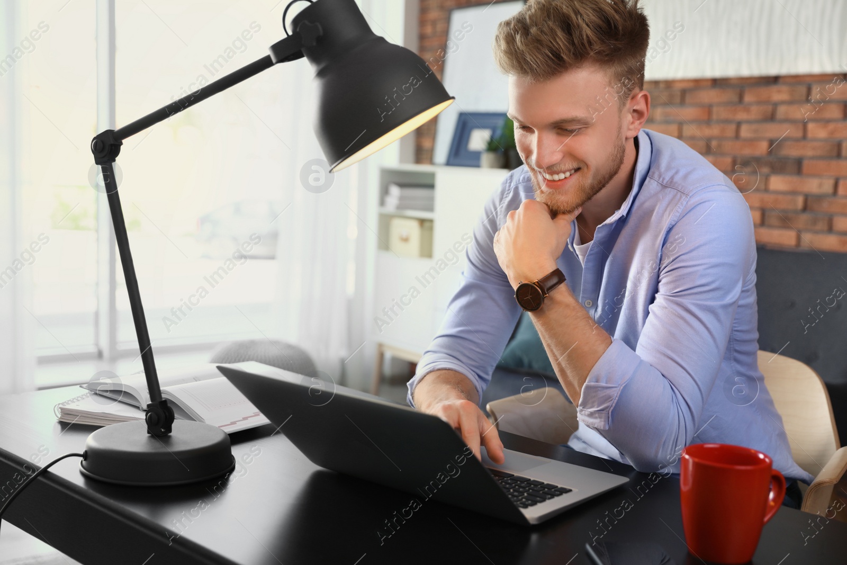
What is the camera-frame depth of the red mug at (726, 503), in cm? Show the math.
Edge pixels: (732, 445), (732, 563)
True span across the view ≈ 11.6 cm
Apparent span = 563 - 445 = 118 px
Focal length ≈ 760 px
Distance = focal length · true span / apparent span = 760 · 11.6 / 118 = 74.7 cm
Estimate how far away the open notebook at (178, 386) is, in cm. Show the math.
Edge pixels: (56, 407), (267, 421)
True span across the view ≈ 35.4 cm
Apparent span = √((267 - 56)² + (421 - 407)²) = 211 px
Distance = focal length · true span / apparent span = 760 · 35.4 / 211 = 127.5 cm
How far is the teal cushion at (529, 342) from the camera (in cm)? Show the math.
Edge pixels: (526, 312), (526, 373)
True span across the view ≈ 23.6 cm
Apparent span = 373 - 312 = 61 px
Distance = focal length · true span / apparent span = 760 · 23.6 / 61 = 294.0 cm
